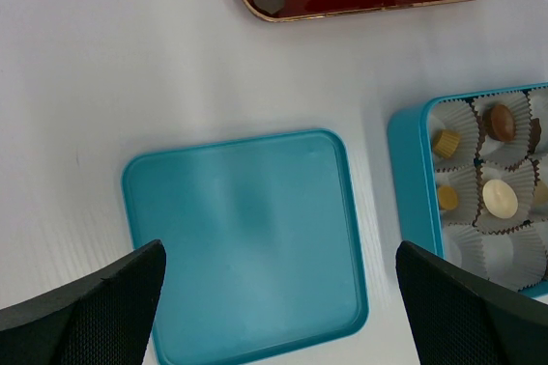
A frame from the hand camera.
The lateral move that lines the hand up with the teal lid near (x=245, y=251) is 3.3 cm left.
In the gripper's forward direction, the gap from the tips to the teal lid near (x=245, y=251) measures 9.4 cm.
